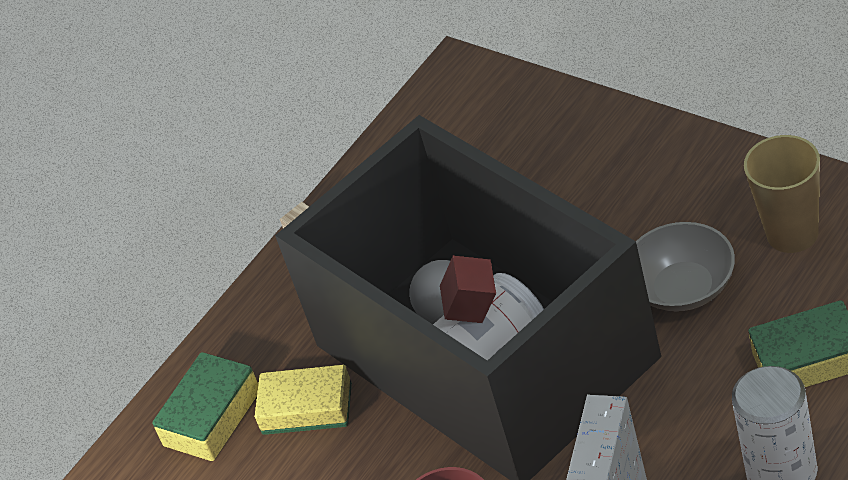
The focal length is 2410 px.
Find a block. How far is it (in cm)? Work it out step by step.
Pixel: (467, 289)
Edge pixels: (464, 320), (471, 258)
Apparent size = √((471 − 464)² + (320 − 258)²) = 62 px
Physical size ≈ 6.0 cm
Distance from the camera = focal length × physical size / apparent size = 2410 × 6.0 / 62 = 233.2 cm
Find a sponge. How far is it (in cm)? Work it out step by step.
Pixel: (206, 406)
Edge pixels: (177, 449), (235, 362)
Apparent size = √((235 − 177)² + (449 − 362)²) = 105 px
Physical size ≈ 10.6 cm
Distance from the camera = focal length × physical size / apparent size = 2410 × 10.6 / 105 = 243.3 cm
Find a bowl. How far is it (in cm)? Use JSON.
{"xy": [684, 265], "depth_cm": 244.2}
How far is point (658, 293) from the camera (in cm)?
242.4
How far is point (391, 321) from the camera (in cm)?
227.2
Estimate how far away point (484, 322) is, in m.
2.34
